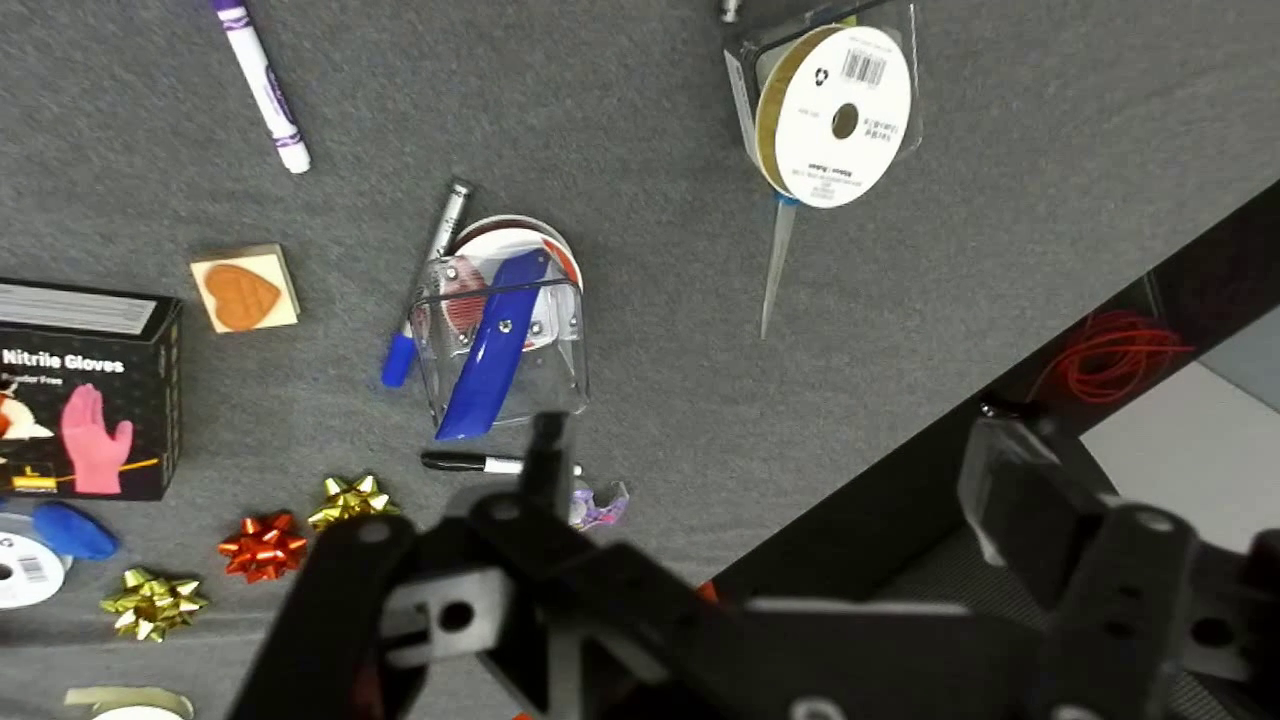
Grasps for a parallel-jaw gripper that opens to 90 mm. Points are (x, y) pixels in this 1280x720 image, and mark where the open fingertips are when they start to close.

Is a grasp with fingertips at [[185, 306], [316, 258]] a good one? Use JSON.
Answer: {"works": false, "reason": "blocked"}

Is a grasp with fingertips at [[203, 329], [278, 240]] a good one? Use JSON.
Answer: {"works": false, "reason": "blocked"}

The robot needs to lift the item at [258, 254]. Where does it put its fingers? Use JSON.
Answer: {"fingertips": [[224, 228], [274, 332]]}

